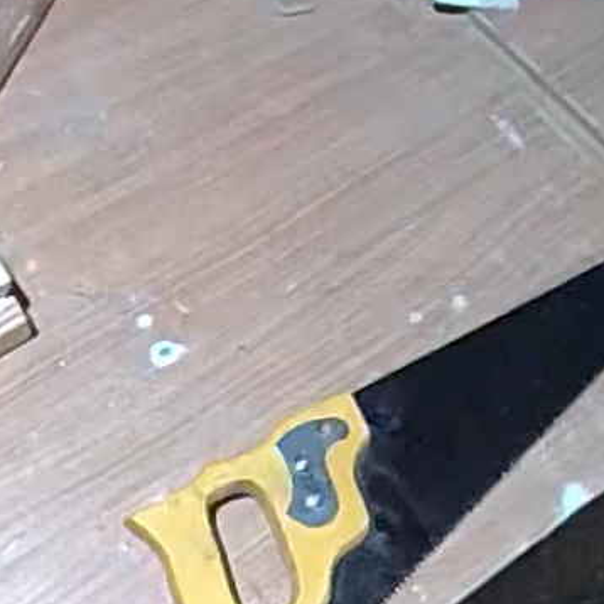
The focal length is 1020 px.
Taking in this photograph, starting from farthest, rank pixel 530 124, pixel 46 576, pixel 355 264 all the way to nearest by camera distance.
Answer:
pixel 530 124
pixel 355 264
pixel 46 576

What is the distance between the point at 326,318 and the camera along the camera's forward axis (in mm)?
592

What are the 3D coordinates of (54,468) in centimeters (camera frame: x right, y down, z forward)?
(-12.9, 8.7, 52.1)

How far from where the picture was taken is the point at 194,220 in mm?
624

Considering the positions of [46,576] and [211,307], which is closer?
[46,576]

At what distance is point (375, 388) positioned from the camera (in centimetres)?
56.1

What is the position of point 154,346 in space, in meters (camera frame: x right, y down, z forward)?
(-0.083, 0.025, 0.570)

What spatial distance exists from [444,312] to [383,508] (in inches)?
5.32

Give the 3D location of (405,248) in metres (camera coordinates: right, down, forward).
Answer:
(0.063, -0.032, 0.627)

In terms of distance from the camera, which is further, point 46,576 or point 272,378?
point 272,378

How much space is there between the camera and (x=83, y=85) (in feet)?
2.175

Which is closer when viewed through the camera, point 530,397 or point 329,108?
point 530,397

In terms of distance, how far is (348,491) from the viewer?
0.514 metres

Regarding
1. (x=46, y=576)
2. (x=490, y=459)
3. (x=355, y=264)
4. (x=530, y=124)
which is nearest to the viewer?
(x=46, y=576)

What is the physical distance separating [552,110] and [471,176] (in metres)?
0.088

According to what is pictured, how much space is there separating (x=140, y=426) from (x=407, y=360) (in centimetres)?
15.5

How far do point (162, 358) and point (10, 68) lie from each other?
0.229 m

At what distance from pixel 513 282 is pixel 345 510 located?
0.632 feet

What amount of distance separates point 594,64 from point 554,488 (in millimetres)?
323

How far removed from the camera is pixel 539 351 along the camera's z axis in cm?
59.4

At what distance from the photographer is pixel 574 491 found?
0.550m

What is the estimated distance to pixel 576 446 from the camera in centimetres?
56.6

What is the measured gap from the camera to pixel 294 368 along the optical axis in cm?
57.2
